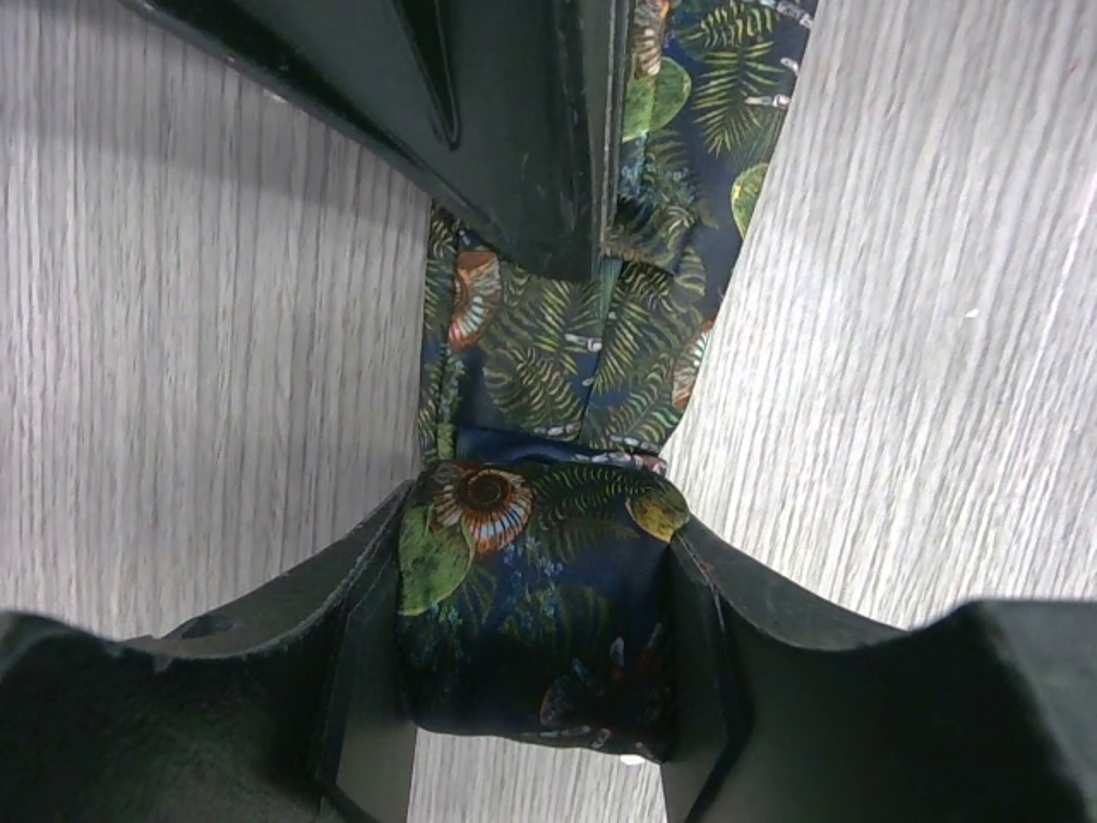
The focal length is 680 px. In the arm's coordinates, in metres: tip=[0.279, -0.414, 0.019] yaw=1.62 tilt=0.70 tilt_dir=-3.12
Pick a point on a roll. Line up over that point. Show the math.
Roll: pixel (532, 600)
Where the gripper would land: (534, 497)
Gap right in the picture ≈ -0.001 m
Gap up in the picture ≈ -0.001 m
Picture right, in the arm's axes = (cos(yaw), sin(yaw)) = (cos(1.62), sin(1.62)) = (-0.049, 0.999)
Picture up, in the arm's axes = (-sin(yaw), cos(yaw)) = (-0.999, -0.049)
Move = gap right × picture right + gap up × picture up = -0.001 × (-0.049, 0.999) + (-0.001) × (-0.999, -0.049) = (0.001, -0.001) m
Target = tip + move = (0.279, -0.414) + (0.001, -0.001) = (0.280, -0.415) m
Length of the move = √(0.001² + (-0.001)²) = 0.001 m
Already lined up (within 0.02 m)? 0.001 < 0.02, so yes
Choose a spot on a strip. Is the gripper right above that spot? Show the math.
Strip: pixel (600, 343)
Where the gripper would land: (534, 497)
Gap right in the picture ≈ 0.013 m
Gap up in the picture ≈ 0.034 m
Picture right, in the arm's axes = (cos(yaw), sin(yaw)) = (cos(1.62), sin(1.62)) = (-0.049, 0.999)
Picture up, in the arm's axes = (-sin(yaw), cos(yaw)) = (-0.999, -0.049)
Move = gap right × picture right + gap up × picture up = 0.013 × (-0.049, 0.999) + 0.034 × (-0.999, -0.049) = (-0.035, 0.011) m
Target = tip + move = (0.279, -0.414) + (-0.035, 0.011) = (0.244, -0.403) m
Length of the move = √((-0.035)² + 0.011²) = 0.037 m
Lined up (within 0.02 m)? 0.037 ≥ 0.02, so no
